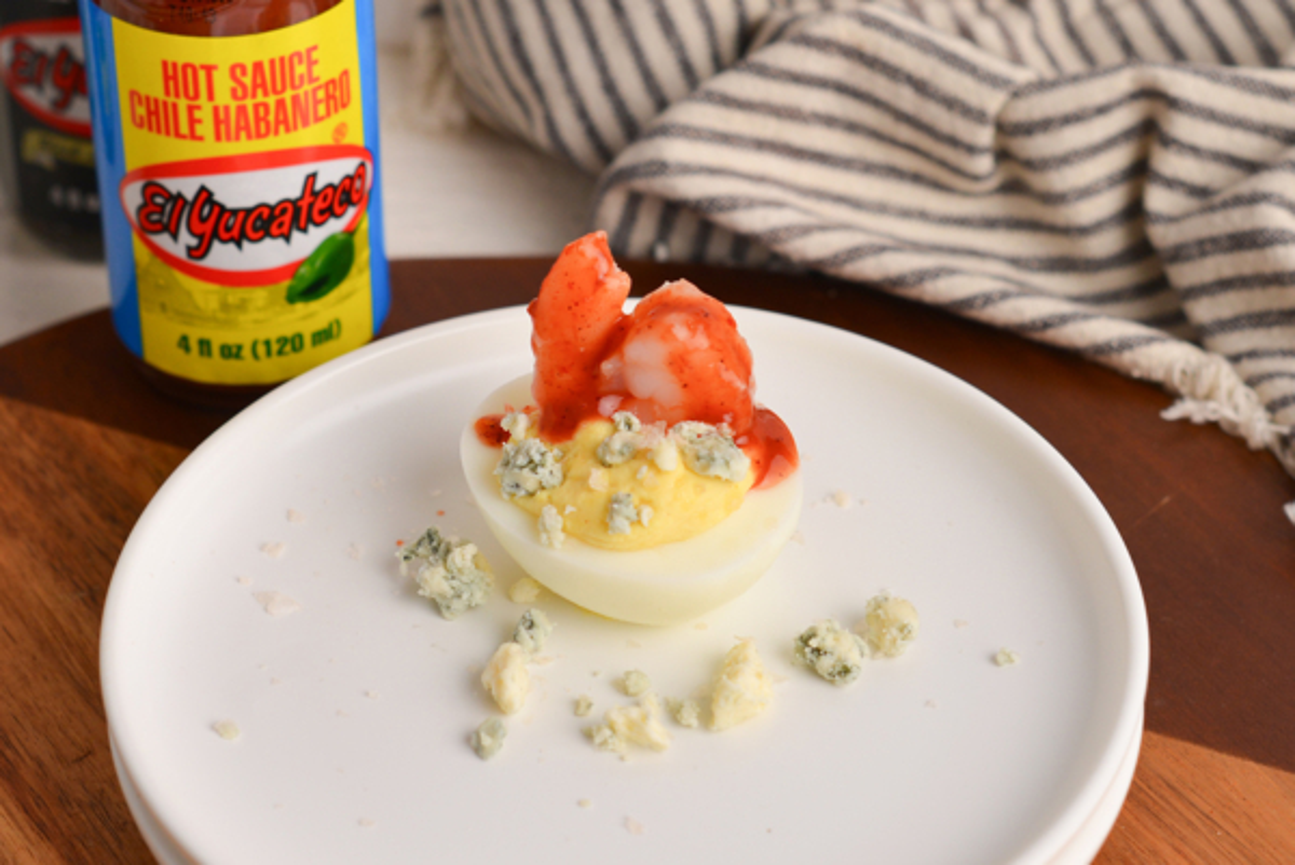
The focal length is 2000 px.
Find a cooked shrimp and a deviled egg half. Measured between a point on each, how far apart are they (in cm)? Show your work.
Cooked shrimp: pixel (633, 350), depth ≈ 30.3 cm
Deviled egg half: pixel (633, 449), depth ≈ 29.9 cm
Gap across the image ≈ 1.5 cm
Depth gap = 30.3 - 29.9 = 0.4 cm
Straight-line distance = √(gap across the image² + depth gap²) = √(1.5² + 0.4²) = 1.6 cm
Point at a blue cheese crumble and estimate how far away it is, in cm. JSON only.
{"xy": [447, 572], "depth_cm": 31.2}
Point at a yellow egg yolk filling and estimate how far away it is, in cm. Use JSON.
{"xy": [646, 488], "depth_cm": 29.7}
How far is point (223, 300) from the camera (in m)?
0.35
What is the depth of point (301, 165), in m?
0.34
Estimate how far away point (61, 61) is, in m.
0.40
